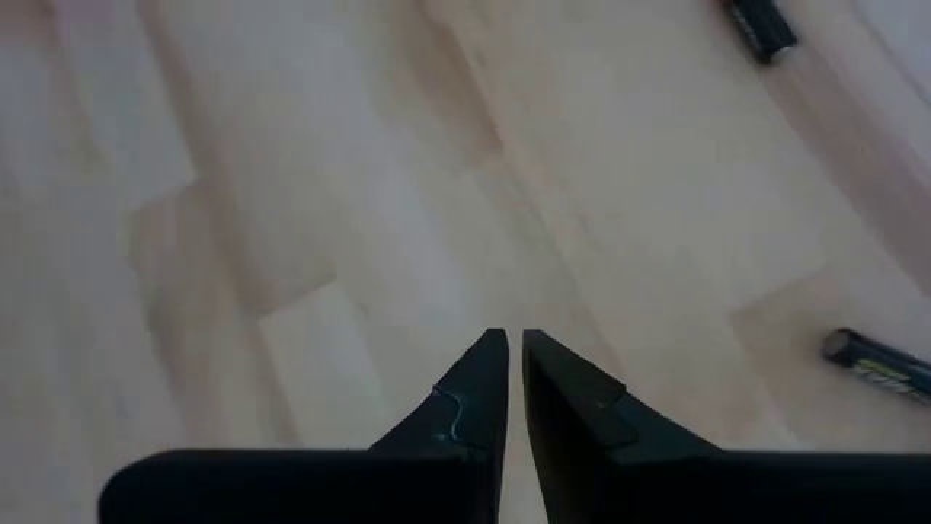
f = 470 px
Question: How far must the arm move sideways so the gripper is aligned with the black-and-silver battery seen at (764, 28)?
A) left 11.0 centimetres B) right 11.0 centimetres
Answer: B

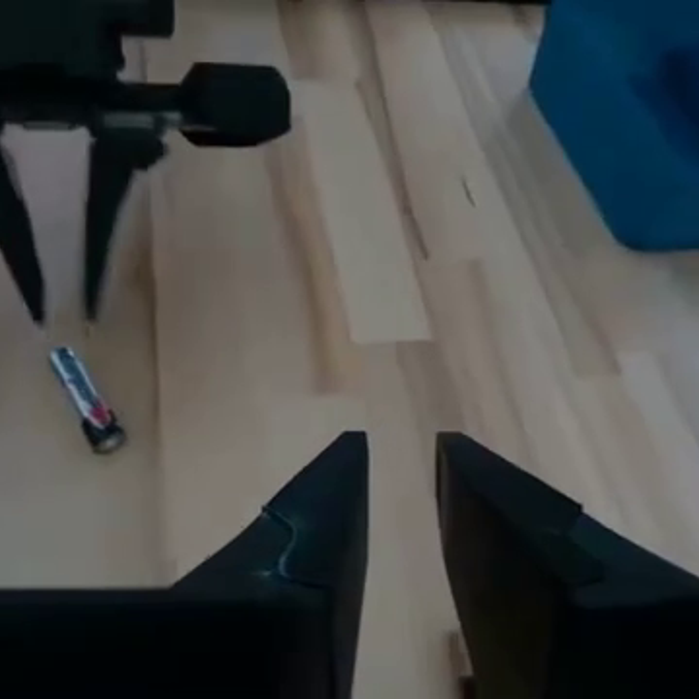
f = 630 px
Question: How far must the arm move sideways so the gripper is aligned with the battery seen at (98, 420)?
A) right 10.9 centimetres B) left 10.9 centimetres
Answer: B

